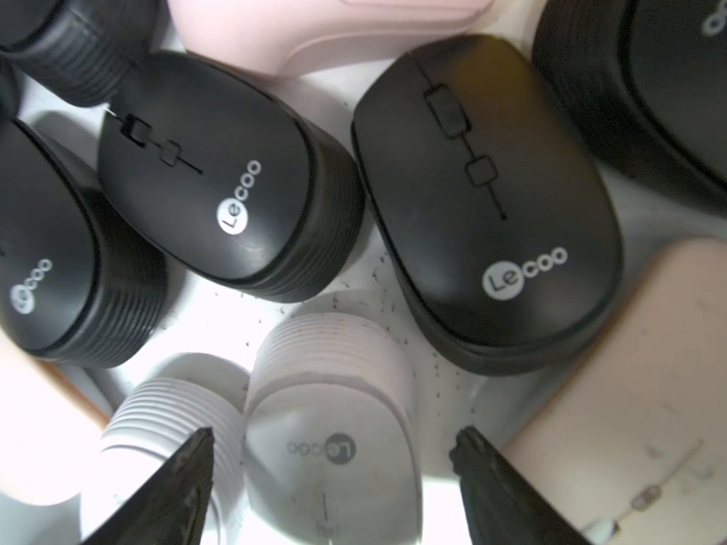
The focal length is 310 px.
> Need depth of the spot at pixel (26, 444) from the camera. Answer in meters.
approximately 0.107 m
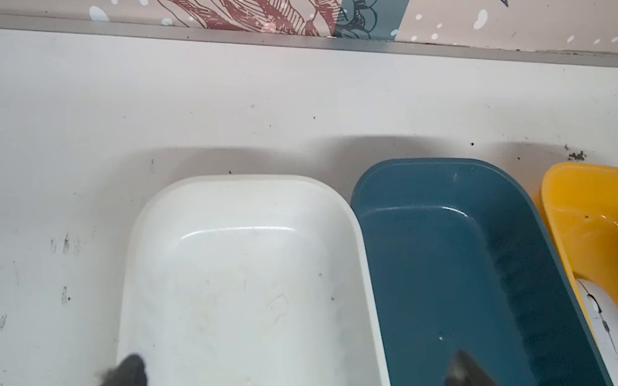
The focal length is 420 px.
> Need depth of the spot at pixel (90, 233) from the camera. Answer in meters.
approximately 0.336 m
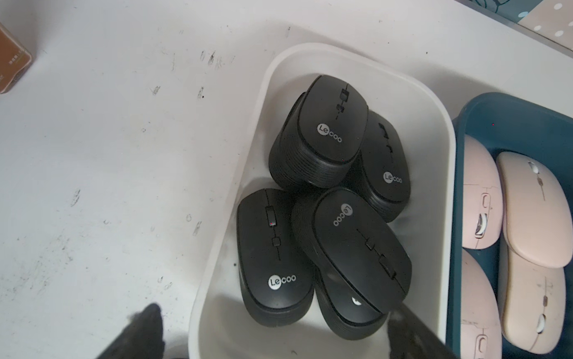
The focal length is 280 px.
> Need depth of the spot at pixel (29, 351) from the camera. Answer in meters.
approximately 0.195 m
